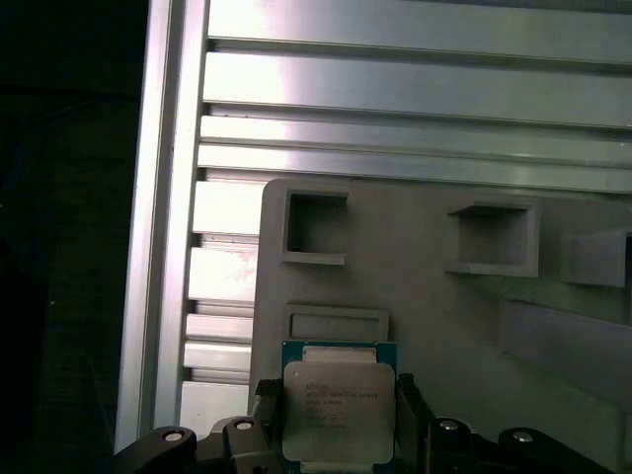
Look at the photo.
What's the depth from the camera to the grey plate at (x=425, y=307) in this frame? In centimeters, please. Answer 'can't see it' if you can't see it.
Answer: Around 23 centimetres
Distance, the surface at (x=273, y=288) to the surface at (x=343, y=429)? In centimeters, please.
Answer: Around 10 centimetres
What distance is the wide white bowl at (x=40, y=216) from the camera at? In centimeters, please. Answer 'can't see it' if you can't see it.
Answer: can't see it
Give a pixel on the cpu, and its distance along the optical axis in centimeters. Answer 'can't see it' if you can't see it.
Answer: (x=338, y=409), 15 centimetres
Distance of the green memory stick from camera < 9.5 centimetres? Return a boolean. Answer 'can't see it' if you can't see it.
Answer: can't see it
